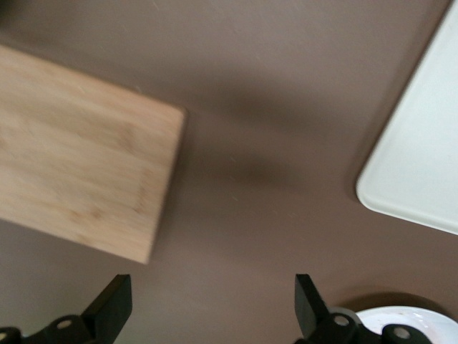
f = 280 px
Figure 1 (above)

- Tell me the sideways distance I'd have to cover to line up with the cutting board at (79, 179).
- left 7.3 in
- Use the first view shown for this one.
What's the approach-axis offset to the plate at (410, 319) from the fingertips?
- 8.9 in
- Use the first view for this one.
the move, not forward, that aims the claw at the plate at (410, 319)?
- right 10.8 in, down 6.7 in
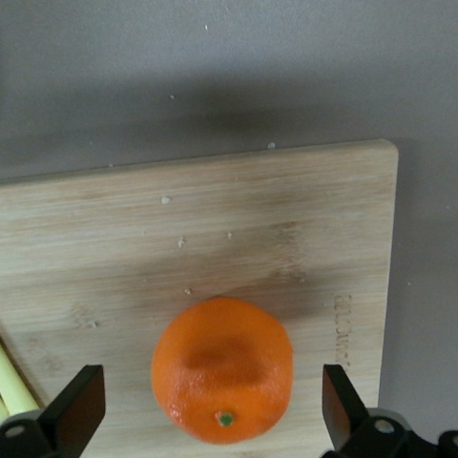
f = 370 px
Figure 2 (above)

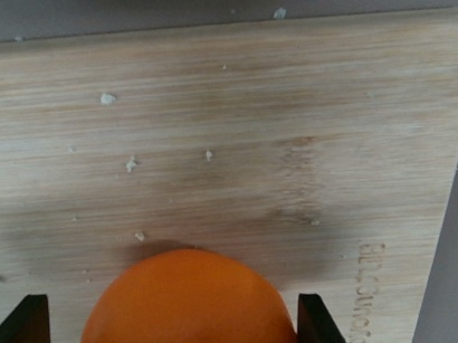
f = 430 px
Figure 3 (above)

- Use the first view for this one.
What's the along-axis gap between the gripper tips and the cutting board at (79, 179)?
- 7.6 in
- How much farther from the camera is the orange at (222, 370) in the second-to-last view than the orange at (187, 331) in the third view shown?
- 1.7 in
